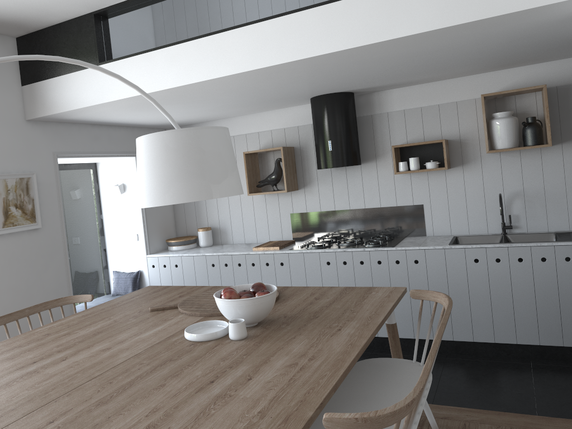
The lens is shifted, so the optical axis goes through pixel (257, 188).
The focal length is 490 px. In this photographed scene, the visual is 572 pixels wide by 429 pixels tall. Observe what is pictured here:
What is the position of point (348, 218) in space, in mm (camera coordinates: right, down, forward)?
(908, 304, 4903)

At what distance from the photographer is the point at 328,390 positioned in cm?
160

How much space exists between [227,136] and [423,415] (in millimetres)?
2023

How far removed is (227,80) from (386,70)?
3.93ft

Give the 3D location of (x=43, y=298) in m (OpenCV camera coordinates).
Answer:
(-1.80, 0.93, 4.17)

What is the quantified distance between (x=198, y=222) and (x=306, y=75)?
2708 mm

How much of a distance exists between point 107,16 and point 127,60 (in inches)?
17.6

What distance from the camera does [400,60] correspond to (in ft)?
11.1

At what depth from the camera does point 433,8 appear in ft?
8.71

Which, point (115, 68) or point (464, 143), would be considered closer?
point (115, 68)

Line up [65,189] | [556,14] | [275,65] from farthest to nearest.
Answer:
[65,189]
[275,65]
[556,14]

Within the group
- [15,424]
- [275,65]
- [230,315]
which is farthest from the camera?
[275,65]

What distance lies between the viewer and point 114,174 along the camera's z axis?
5506 mm

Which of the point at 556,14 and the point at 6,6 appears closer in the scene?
the point at 556,14

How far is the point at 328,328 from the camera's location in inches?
87.9

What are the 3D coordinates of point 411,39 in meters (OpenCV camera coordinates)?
(0.88, -0.85, 2.83)

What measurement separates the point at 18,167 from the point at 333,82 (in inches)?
105

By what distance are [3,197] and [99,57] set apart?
1.34m

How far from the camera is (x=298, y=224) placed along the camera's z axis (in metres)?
5.15

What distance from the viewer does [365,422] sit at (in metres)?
1.30

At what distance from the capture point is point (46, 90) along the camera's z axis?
4.02 meters

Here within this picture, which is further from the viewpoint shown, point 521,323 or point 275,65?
point 521,323

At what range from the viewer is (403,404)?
1.34m
